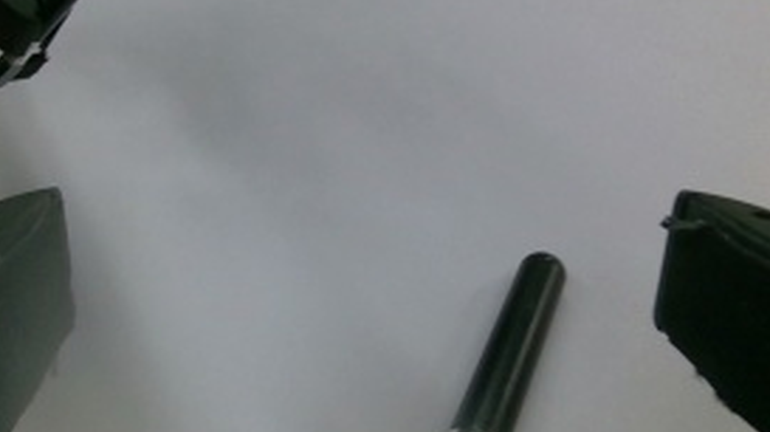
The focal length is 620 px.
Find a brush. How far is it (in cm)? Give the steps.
Position in the image: (506, 376)
Endpoints: (473, 375), (526, 394)
Apparent size = sqrt((526 - 473)^2 + (394 - 375)^2) = 56 px
True size: about 1.6 cm
Depth = focal length * true size / apparent size = 620 * 1.6 / 56 = 17.7 cm
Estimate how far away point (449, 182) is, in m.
0.268
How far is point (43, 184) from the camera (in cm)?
28.0
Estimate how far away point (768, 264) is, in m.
0.071
